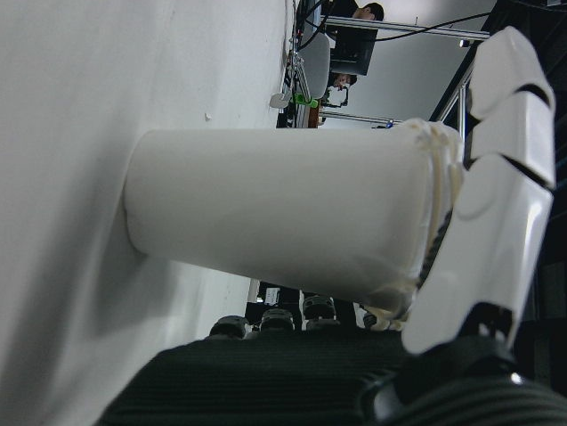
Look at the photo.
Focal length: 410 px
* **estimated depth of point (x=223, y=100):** 28.9 centimetres
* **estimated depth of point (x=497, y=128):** 8.6 centimetres
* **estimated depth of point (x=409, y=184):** 13.8 centimetres
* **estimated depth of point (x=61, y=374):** 13.2 centimetres
